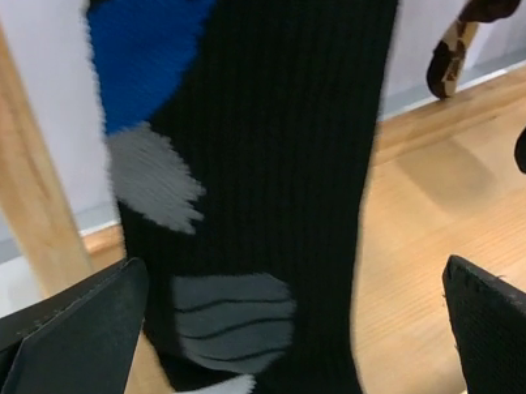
Operator: Given the gripper's current pointing direction, how far ahead of the fingertips is the sock @ (243,12)? (in cm)
Robot: 2.3 centimetres
Operator: Should the jaws be shifted right to match up with the sock @ (243,12)? Yes or no?
Robot: no
